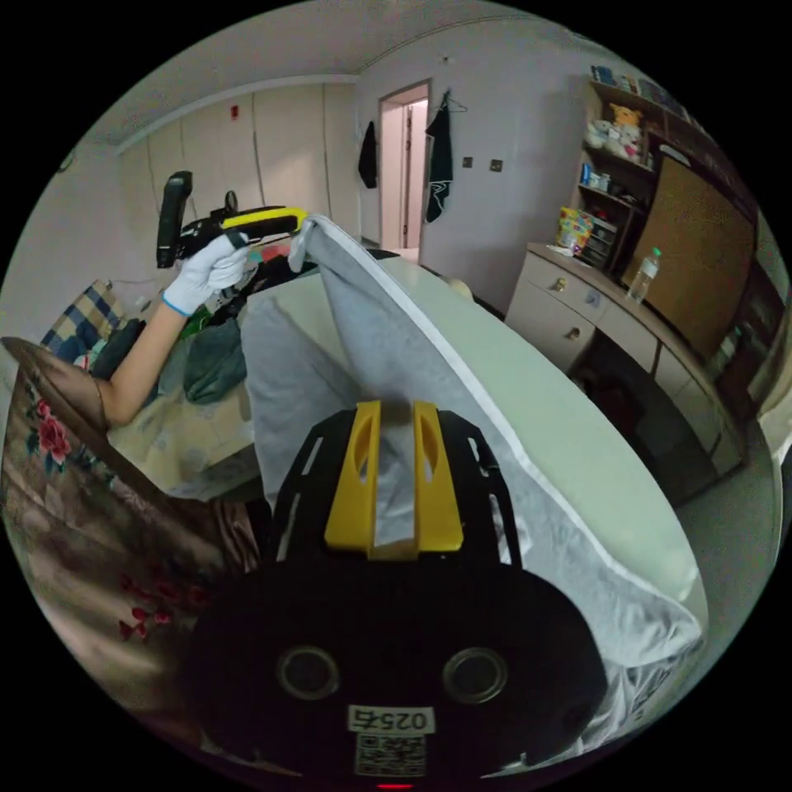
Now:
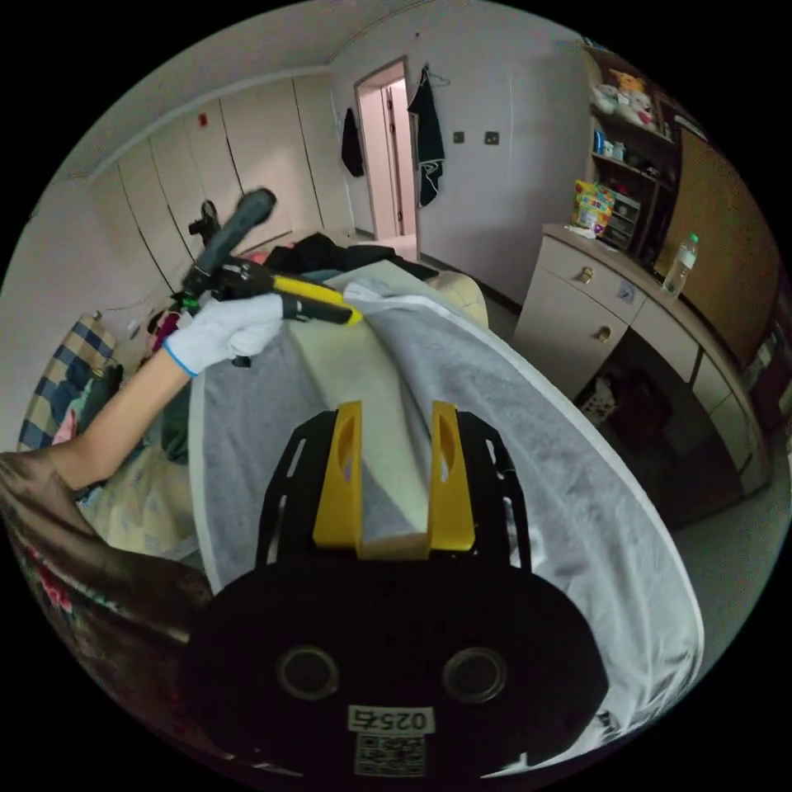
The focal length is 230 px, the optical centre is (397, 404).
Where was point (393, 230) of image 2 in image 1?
[398, 242]
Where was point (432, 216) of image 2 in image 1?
[435, 232]
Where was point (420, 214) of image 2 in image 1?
[424, 229]
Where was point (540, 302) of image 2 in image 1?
[521, 308]
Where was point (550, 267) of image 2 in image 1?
[531, 278]
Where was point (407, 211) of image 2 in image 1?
[412, 226]
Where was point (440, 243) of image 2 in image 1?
[440, 257]
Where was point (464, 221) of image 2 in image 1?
[463, 239]
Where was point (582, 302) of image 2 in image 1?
[557, 307]
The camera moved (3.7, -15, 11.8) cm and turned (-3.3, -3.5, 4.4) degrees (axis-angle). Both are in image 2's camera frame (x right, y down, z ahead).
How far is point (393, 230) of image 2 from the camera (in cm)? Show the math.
Match in image 1: (398, 242)
Lens distortion: too large to triangulate
Depth ~ 236.0 cm
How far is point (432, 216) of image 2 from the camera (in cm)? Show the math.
Match in image 1: (435, 232)
Lens distortion: too large to triangulate
Depth ~ 153.9 cm
